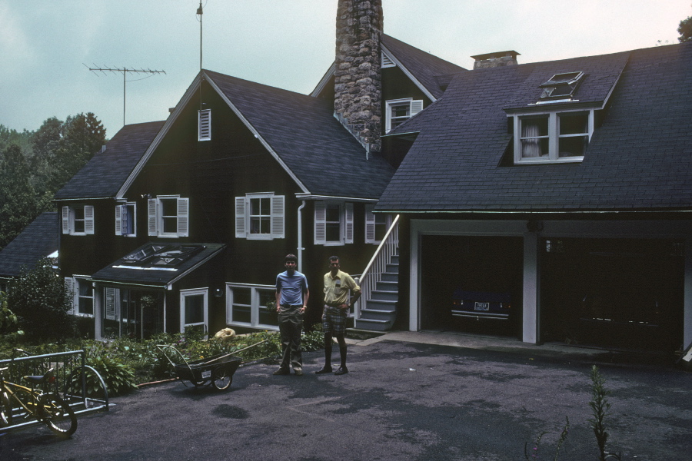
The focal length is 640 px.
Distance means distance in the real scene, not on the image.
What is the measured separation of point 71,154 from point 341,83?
48230 mm

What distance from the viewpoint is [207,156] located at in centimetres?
2297

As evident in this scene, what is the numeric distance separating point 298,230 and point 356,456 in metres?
13.1

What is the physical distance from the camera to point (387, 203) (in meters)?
16.5

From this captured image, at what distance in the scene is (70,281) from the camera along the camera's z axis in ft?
92.4

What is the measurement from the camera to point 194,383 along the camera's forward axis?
1059cm

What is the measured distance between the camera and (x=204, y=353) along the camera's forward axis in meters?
12.7

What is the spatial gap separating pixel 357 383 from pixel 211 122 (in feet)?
46.3

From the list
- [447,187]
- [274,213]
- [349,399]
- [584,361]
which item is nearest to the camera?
[349,399]

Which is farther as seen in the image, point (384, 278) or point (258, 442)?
point (384, 278)

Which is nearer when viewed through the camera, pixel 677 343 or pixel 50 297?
pixel 677 343

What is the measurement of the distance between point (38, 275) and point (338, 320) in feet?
62.2

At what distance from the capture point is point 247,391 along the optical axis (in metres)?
10.9

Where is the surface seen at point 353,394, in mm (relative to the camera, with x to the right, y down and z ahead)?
(122, 2734, 10641)

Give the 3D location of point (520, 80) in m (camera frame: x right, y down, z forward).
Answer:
(5.40, -4.66, 19.80)

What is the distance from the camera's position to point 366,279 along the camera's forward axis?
58.9ft

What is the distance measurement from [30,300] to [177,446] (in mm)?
20512

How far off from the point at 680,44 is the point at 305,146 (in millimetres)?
11959

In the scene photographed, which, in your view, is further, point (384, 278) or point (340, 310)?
point (384, 278)

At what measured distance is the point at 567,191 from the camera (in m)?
14.8

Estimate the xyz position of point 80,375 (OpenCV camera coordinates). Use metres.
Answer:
(-4.03, 2.20, 9.70)

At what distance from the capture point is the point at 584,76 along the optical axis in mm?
18188

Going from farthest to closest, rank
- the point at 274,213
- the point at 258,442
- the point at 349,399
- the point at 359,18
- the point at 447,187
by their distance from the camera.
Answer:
1. the point at 359,18
2. the point at 274,213
3. the point at 447,187
4. the point at 349,399
5. the point at 258,442
